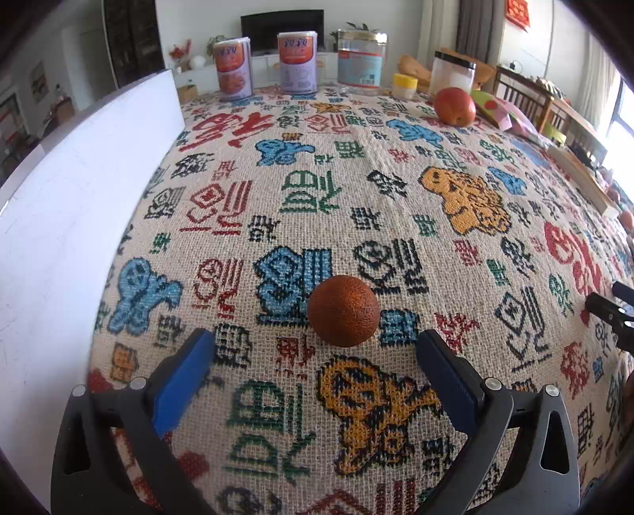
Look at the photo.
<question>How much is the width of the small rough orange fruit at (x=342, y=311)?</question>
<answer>2.9 centimetres</answer>
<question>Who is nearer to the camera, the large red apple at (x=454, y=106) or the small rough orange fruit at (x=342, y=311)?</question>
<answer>the small rough orange fruit</answer>
